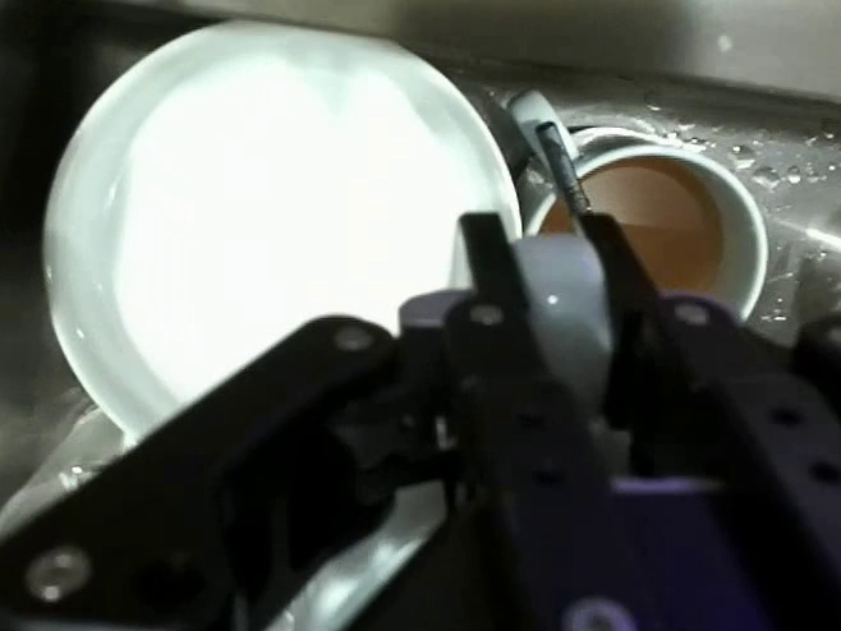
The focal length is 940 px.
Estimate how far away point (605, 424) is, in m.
0.141
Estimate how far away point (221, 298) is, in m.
0.345
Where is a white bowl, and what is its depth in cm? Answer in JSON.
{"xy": [292, 228], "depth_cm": 35.0}
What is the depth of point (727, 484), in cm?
9.8
